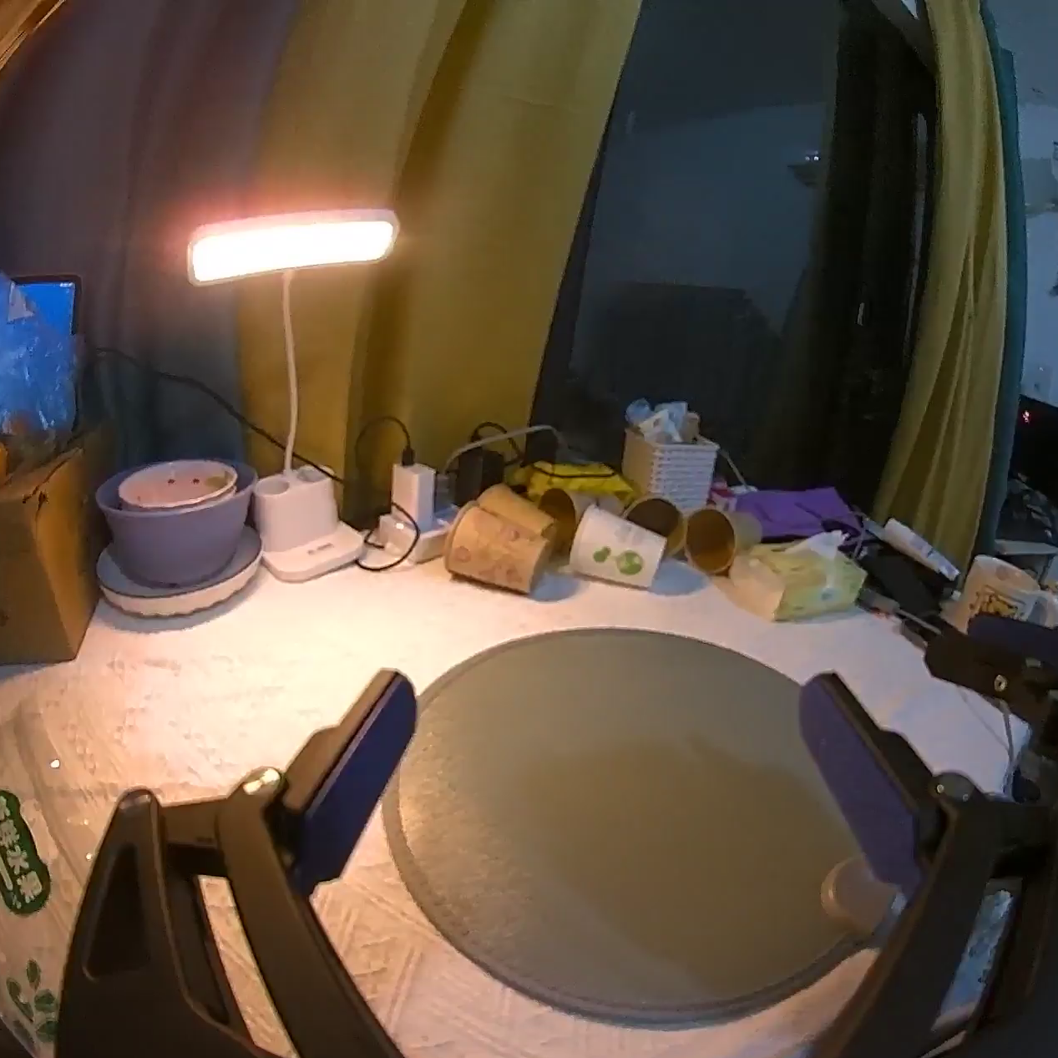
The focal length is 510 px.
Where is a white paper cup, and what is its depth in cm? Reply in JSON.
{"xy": [614, 548], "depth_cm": 49.0}
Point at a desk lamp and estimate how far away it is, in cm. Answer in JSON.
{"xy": [303, 533], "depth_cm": 44.2}
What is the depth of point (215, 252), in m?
0.217
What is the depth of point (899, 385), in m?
1.036
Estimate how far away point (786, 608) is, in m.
0.475
